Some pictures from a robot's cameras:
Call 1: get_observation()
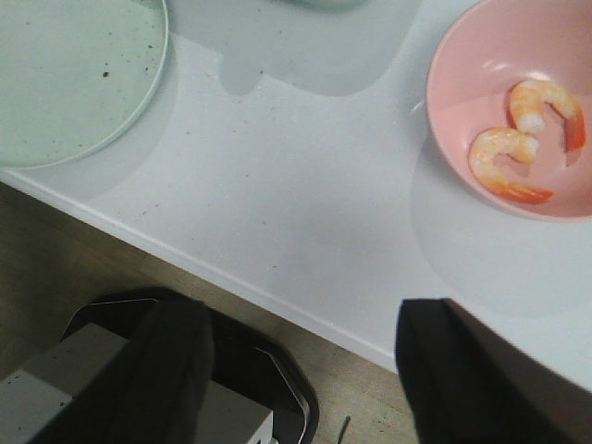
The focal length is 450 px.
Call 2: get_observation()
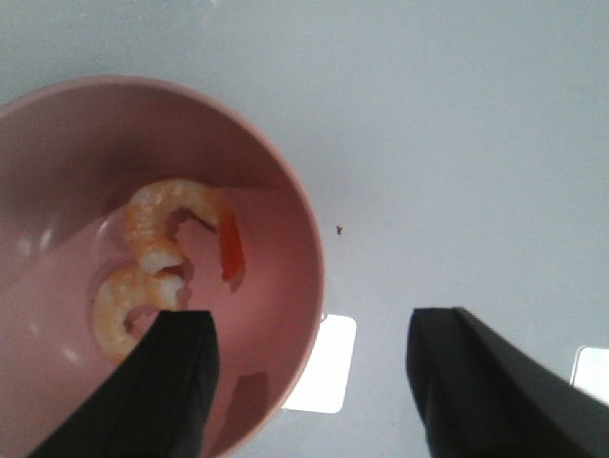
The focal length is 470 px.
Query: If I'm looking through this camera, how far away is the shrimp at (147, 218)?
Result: It's about 19.5 cm away.
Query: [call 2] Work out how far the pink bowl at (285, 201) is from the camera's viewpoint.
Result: Close to 17.2 cm.
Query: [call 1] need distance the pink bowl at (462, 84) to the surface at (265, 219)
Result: It comes to 15.0 cm.
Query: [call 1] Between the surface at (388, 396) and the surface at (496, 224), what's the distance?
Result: I'd say 85.8 cm.
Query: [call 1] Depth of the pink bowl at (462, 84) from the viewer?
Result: Roughly 28.6 cm.
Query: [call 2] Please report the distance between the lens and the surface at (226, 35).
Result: Around 21.4 cm.
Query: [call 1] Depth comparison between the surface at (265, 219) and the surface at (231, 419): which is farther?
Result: The more distant is the surface at (231, 419).
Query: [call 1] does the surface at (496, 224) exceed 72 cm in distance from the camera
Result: No.
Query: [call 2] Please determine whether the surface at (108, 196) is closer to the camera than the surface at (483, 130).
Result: Yes.
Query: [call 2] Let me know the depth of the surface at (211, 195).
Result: About 20.0 cm.
